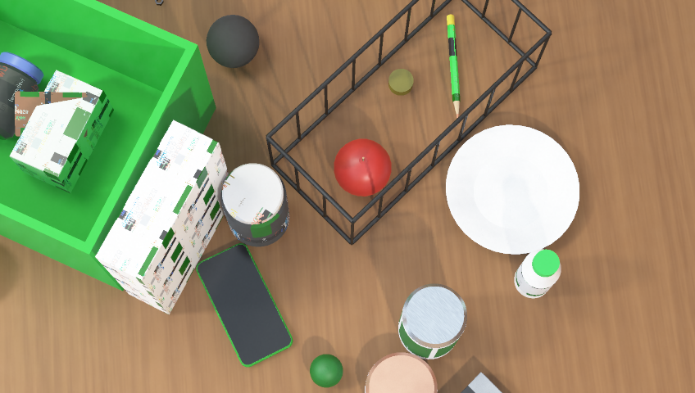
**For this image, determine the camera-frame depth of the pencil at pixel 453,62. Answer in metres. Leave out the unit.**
1.64

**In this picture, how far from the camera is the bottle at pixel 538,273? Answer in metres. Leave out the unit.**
1.48

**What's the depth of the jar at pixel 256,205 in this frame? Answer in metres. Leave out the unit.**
1.47

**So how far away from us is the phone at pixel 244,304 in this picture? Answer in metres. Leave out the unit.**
1.56

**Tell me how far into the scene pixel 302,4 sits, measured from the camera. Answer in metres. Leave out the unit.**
1.67

